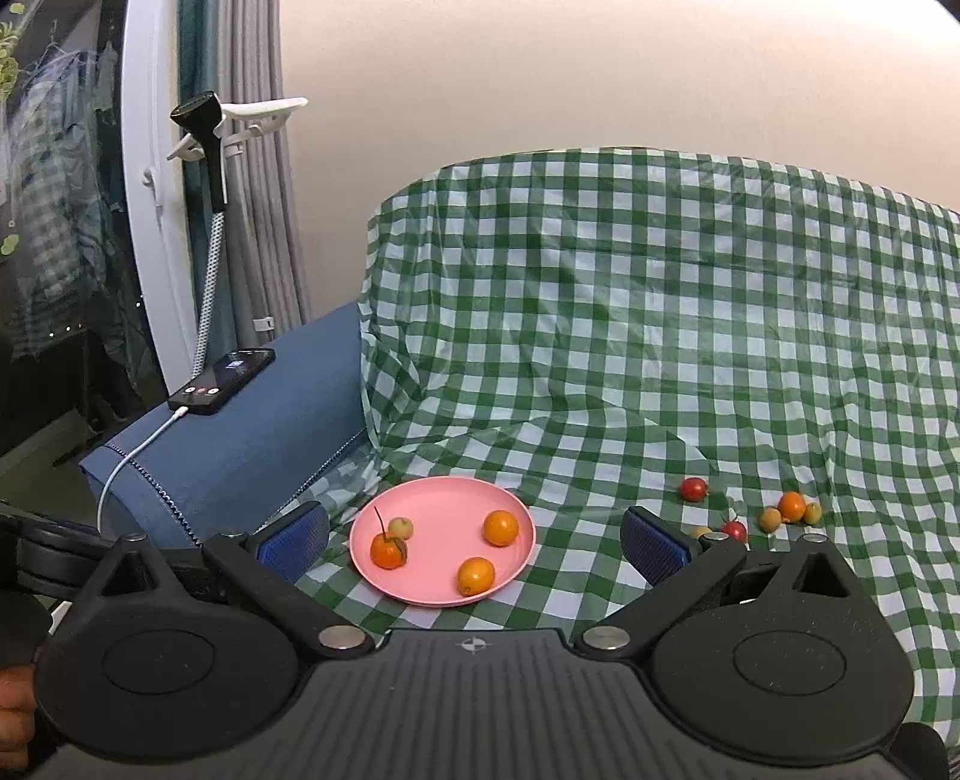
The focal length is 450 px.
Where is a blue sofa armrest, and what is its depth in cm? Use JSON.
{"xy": [251, 444], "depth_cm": 44.4}
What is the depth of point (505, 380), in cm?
75.2
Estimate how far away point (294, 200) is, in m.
1.073
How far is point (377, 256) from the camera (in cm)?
78.0
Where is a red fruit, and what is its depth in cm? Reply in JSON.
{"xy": [692, 489], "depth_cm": 50.1}
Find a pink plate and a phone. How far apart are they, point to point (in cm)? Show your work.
Pink plate: at (441, 501), depth ≈ 53.0 cm
Phone: at (222, 372), depth ≈ 49.6 cm
Gap across the image ≈ 31.7 cm
Depth gap = 53.0 - 49.6 = 3.4 cm
Straight-line distance = √(gap across the image² + depth gap²) = √(31.7² + 3.4²) = 31.9 cm
